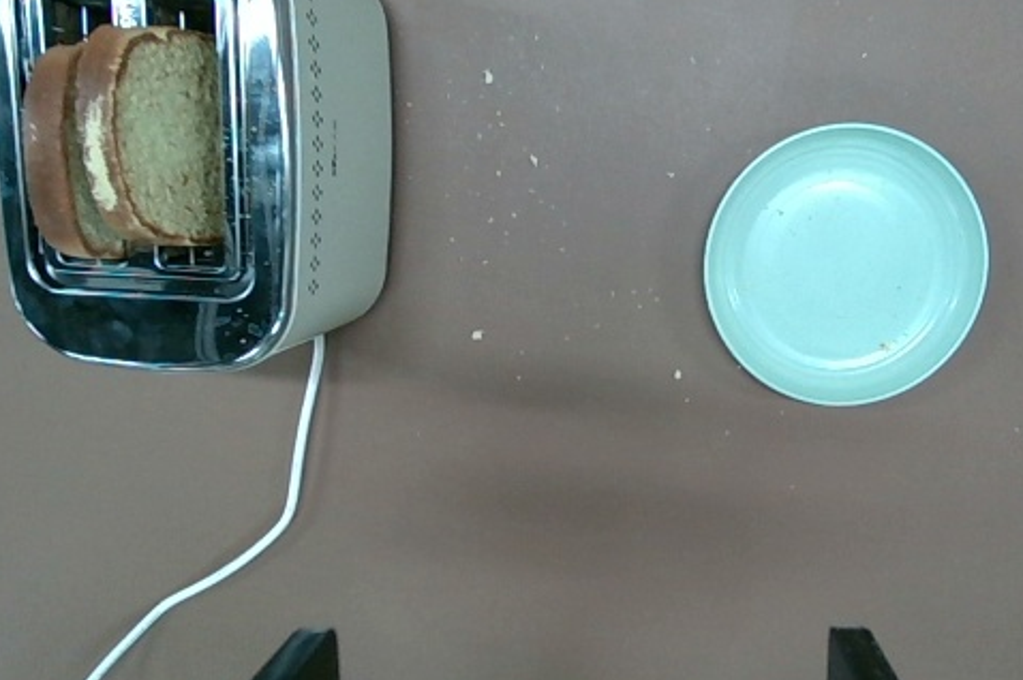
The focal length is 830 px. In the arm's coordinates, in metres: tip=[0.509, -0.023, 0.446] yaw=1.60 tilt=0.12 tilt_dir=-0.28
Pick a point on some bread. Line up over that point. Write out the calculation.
Bread: at (150, 142)
Spot straight below the gripper: (646, 293)
Gap right in the picture ≈ -0.230 m
Gap up in the picture ≈ 0.109 m
Picture right, in the arm's axes = (cos(yaw), sin(yaw)) = (cos(1.60), sin(1.60)) = (-0.029, 1.000)
Picture up, in the arm's axes = (-sin(yaw), cos(yaw)) = (-1.000, -0.029)
Move = gap right * picture right + gap up * picture up = -0.230 * (-0.029, 1.000) + 0.109 * (-1.000, -0.029) = (-0.102, -0.233) m
Goal = tip + move = (0.509, -0.023) + (-0.102, -0.233) = (0.407, -0.256) m
Distance to move = sqrt((-0.102)^2 + (-0.233)^2) = 0.254 m
Lined up before the move (within 0.02 m)? 0.254 >= 0.02, so no
